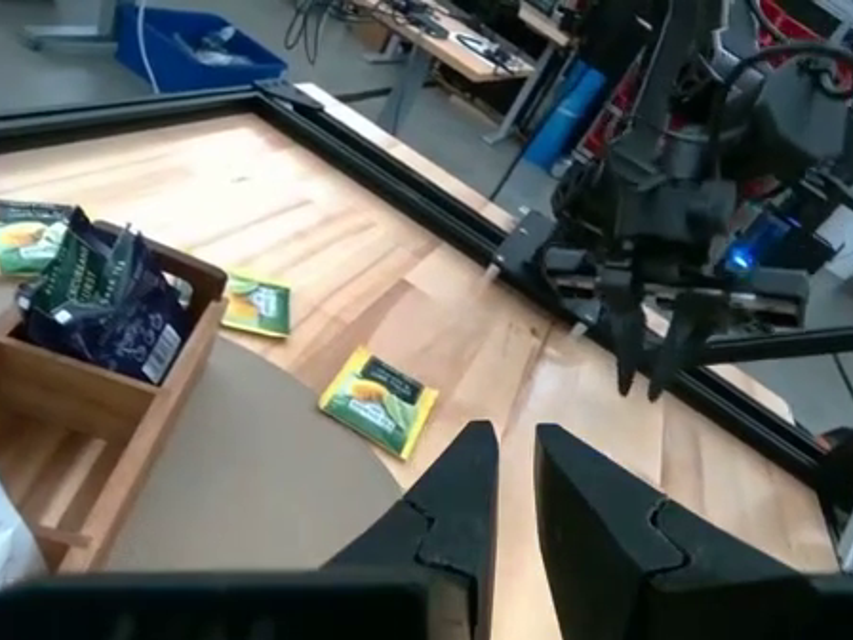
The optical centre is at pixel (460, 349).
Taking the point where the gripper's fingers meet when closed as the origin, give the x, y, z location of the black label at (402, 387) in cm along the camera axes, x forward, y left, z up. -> (32.1, 5.0, -0.8)
